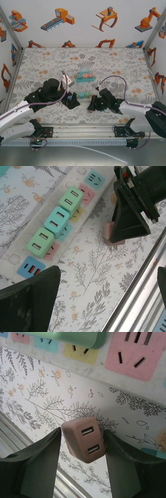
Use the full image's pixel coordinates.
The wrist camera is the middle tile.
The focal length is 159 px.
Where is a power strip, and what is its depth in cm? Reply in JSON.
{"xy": [13, 259], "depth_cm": 25.7}
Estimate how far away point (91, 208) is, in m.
0.309
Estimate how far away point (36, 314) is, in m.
0.101
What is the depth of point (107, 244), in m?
0.339
